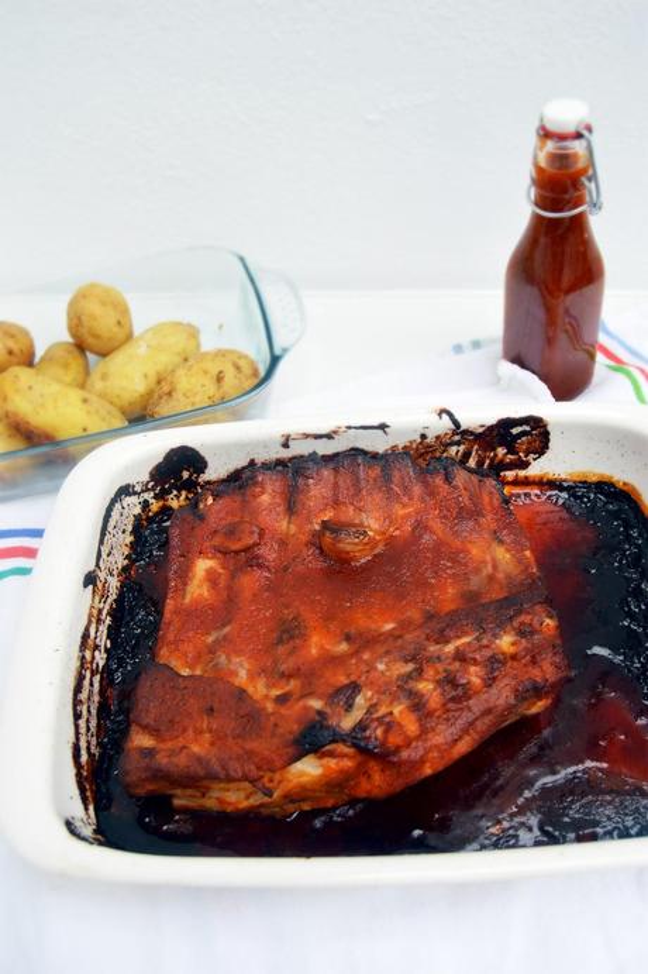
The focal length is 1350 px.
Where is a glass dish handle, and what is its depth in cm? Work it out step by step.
Pixel: (282, 309)
Opposite edges: (272, 271), (292, 347)
Apparent span = √((292 − 272)² + (347 − 271)²) = 79 px
True span ≈ 5.7 cm
Depth = focal length × true span ÷ apparent span = 1350 × 5.7 ÷ 79 = 97.4 cm
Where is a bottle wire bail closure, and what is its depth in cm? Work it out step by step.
Pixel: (586, 181)
Opposite edges: (552, 219), (593, 143)
Apparent span = √((593 − 552)² + (219 − 143)²) = 86 px
True span ≈ 5.1 cm
Depth = focal length × true span ÷ apparent span = 1350 × 5.1 ÷ 86 = 80.1 cm
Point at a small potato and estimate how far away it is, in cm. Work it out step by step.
Pixel: (204, 382)
Opposite edges: (148, 405), (255, 362)
Apparent span = √((255 − 148)² + (405 − 362)²) = 115 px
True span ≈ 7.3 cm
Depth = focal length × true span ÷ apparent span = 1350 × 7.3 ÷ 115 = 85.7 cm
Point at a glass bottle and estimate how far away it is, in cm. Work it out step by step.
Pixel: (557, 257)
Opposite edges: (554, 395), (565, 99)
Apparent span = √((565 − 554)² + (395 − 99)²) = 296 px
True span ≈ 17.9 cm
Depth = focal length × true span ÷ apparent span = 1350 × 17.9 ÷ 296 = 81.6 cm
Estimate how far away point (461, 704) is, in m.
0.658
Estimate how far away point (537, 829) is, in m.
0.655
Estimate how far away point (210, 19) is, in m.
0.927
